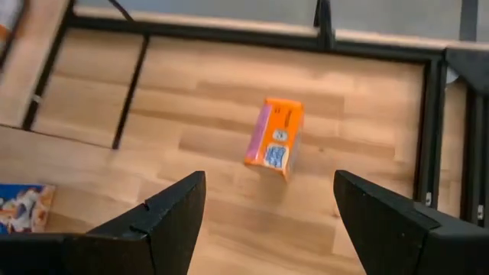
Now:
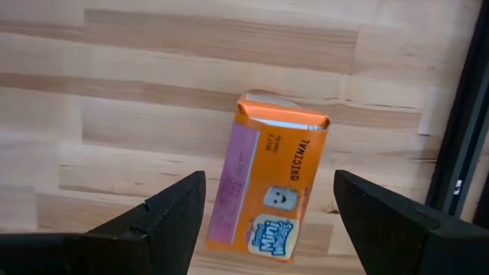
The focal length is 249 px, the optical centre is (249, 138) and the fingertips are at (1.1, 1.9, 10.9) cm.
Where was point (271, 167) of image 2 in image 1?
[276, 119]
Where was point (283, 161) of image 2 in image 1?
[281, 117]
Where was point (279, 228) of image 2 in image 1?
[278, 150]
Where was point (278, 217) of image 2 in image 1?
[278, 144]
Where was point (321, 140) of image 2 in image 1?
[299, 112]
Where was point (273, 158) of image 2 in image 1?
[277, 115]
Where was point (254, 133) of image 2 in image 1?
[269, 107]
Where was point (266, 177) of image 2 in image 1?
[274, 124]
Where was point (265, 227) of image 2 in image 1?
[272, 149]
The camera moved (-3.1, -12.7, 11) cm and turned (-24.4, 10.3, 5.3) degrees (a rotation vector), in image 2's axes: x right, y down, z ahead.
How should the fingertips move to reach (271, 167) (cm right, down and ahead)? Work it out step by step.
In image 1: (276, 119)
Lens distortion: small
Without the rotation = (276, 119) rotated by (24.4, -10.3, -5.3) degrees = (223, 1)
Disparity in y = 1 − 167 = -166 px
Pixels from centre = 1 − 138 = -137 px
Depth = (focal length × move down − pixels from centre × move ahead) ÷ disparity = (249 × (-12.7) − (-137) × 11) ÷ (-166) = (-3162.3 − (-1507)) ÷ (-166) = -1655.3 ÷ (-166) = 10.0 cm
Right of the camera = (x − centre x) × depth ÷ focal length = (271 − 249) × 10.0 ÷ 249 = 0.9 cm
Down from the camera = (y − centre y) × depth ÷ focal length = (167 − 138) × 10.0 ÷ 249 = 1.2 cm
From the fingertips = (right, down, depth) − fingertips = (0.9, 1.2, 10.0) − (1.1, 1.9, 10.9) = (-0.2, -0.7, -0.9) cm
Would closing now pinch that exact spot? yes
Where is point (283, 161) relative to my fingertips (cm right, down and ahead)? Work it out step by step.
In image 1: (281, 117)
Lens distortion: small
Without the rotation = (281, 117) rotated by (24.4, -10.3, -5.3) degrees = (229, -2)
Disparity in y = -2 − 161 = -163 px
Pixels from centre = -2 − 138 = -140 px
Depth = (focal length × move down − pixels from centre × move ahead) ÷ disparity = (249 × (-12.7) − (-140) × 11) ÷ (-163) = (-3162.3 − (-1540)) ÷ (-163) = -1622.3 ÷ (-163) = 10.0 cm
Right of the camera = (x − centre x) × depth ÷ focal length = (283 − 249) × 10.0 ÷ 249 = 1.4 cm
Down from the camera = (y − centre y) × depth ÷ focal length = (161 − 138) × 10.0 ÷ 249 = 0.9 cm
From the fingertips = (right, down, depth) − fingertips = (1.4, 0.9, 10.0) − (1.1, 1.9, 10.9) = (0.3, -1.0, -0.9) cm
Would closing now pinch that exact spot? maybe
